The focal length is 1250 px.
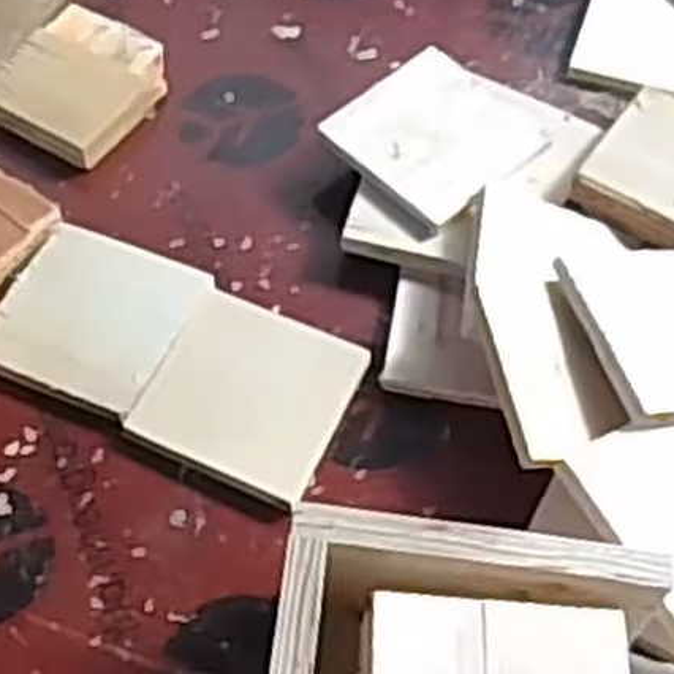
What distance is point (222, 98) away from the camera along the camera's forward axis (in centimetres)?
70.6

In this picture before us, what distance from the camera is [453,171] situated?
64.5 cm

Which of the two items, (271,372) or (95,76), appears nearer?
(271,372)

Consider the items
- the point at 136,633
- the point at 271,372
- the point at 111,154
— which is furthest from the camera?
the point at 111,154

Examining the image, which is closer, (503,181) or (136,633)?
(136,633)

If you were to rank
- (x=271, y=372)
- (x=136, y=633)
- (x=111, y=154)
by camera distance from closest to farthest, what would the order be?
(x=136, y=633) < (x=271, y=372) < (x=111, y=154)

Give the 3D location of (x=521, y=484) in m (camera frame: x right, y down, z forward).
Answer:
(0.083, 0.067, 0.580)

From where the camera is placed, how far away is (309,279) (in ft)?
2.108

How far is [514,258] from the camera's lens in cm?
60.6

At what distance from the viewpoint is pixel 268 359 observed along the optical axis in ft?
2.006

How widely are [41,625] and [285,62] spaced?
352mm

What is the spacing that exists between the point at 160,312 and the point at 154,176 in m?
0.093

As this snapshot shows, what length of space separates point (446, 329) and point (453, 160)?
0.092 meters

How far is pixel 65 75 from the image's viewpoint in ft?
2.250

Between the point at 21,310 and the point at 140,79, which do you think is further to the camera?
the point at 140,79

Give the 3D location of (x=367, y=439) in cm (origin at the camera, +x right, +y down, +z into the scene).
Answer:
(1.4, 4.8, 59.6)

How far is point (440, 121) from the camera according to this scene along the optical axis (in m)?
0.657

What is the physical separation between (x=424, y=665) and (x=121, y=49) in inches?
15.91

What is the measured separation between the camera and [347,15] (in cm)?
74.5

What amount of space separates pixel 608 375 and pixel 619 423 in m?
0.023

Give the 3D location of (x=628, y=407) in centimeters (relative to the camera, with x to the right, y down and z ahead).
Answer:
(12.7, 3.1, 56.2)

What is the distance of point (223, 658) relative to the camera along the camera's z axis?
538 millimetres

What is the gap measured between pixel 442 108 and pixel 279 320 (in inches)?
5.65
